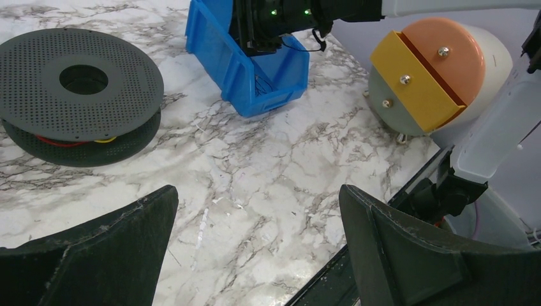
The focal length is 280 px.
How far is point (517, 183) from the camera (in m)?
0.699
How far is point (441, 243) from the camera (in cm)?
7.1
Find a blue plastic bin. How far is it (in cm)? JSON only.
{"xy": [261, 82], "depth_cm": 59.5}
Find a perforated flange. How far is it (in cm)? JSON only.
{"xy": [81, 82], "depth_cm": 38.3}
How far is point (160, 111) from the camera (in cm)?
45.9
